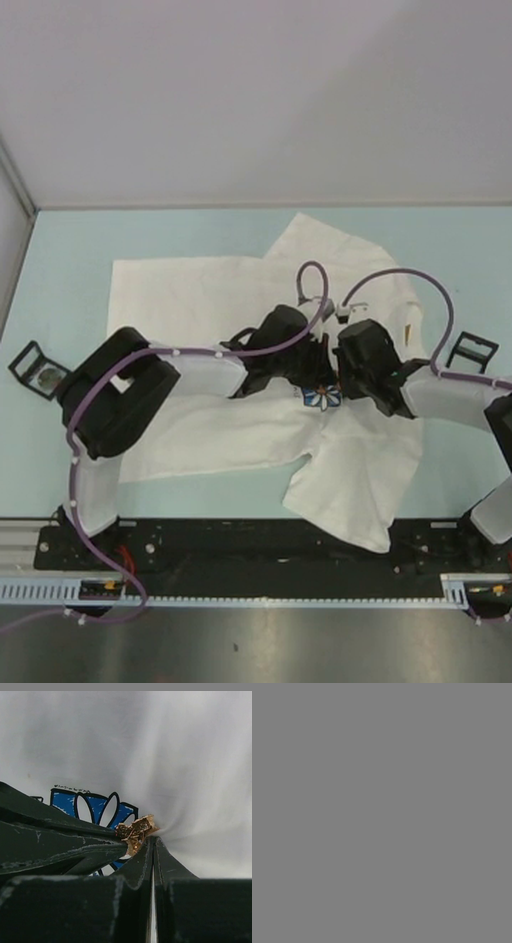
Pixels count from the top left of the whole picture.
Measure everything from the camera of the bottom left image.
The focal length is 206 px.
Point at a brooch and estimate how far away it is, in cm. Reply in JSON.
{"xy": [135, 831], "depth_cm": 13.8}
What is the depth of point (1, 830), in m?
0.06
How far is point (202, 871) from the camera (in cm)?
15.0
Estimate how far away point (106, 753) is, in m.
0.14
